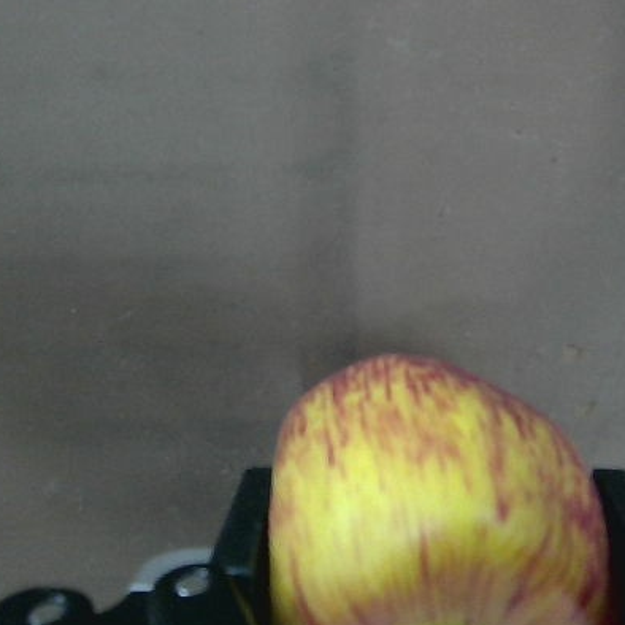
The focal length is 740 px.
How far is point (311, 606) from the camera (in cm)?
10.9
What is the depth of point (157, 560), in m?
0.180
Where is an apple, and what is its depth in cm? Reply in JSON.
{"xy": [438, 521], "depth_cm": 10.9}
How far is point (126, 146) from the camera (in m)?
0.156
